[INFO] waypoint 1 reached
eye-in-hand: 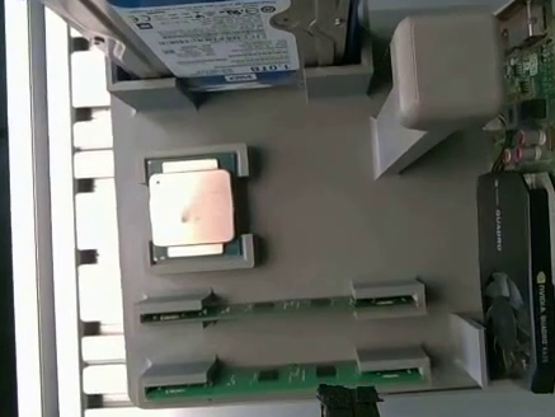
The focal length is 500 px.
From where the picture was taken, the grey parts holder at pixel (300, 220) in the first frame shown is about 26.9 centimeters away.
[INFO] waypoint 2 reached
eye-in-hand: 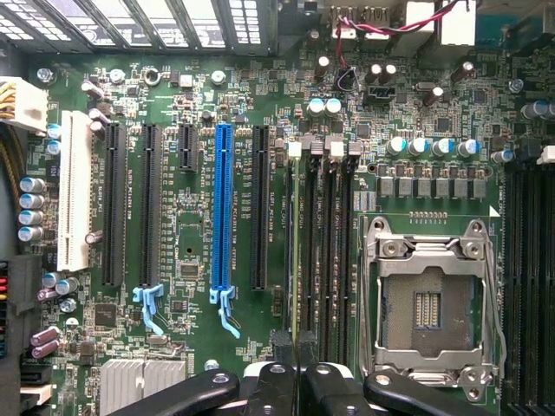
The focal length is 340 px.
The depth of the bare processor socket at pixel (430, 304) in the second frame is 19.4 centimeters.
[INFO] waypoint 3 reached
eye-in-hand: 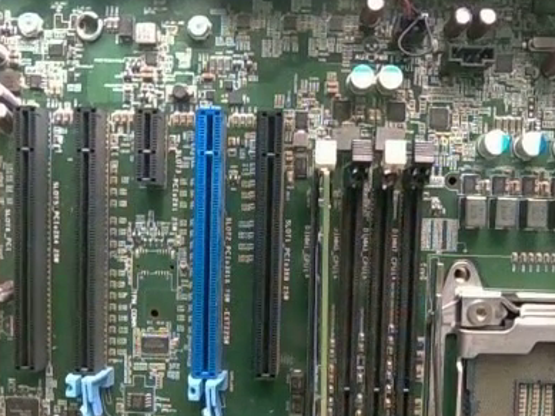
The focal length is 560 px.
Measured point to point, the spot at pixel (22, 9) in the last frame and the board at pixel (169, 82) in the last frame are 5.8 centimeters apart.
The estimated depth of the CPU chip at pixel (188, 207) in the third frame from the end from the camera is 26.1 centimeters.
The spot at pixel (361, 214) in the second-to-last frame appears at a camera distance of 19.7 centimeters.
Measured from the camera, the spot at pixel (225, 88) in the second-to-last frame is 19.9 centimeters away.
